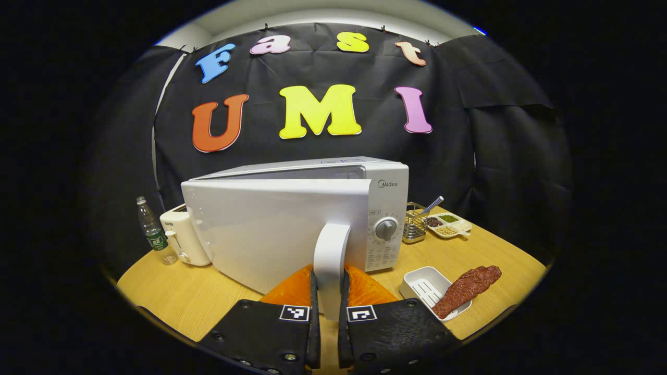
Q1. Measure how far pixel (372, 92) and the white tray seen at (423, 284) are from each other. Use cm.
A1. That's roughly 79.9 centimeters.

Q2. Guess how far the white microwave seen at (385, 182) is from the lens. Use cm.
A2. It's roughly 22.5 centimeters from the lens.

Q3. Can you measure the white microwave seen at (385, 182) to the divided seasoning dish seen at (449, 225), in cm?
A3. Roughly 34.6 centimeters.

Q4. Quick one: the white tray seen at (423, 284) or the divided seasoning dish seen at (449, 225), which is farther out from the camera?
A4. It's the divided seasoning dish.

Q5. Pixel (258, 246) and pixel (354, 117): how much farther off is the second one, in cm?
A5. 47.7 centimeters, approximately.

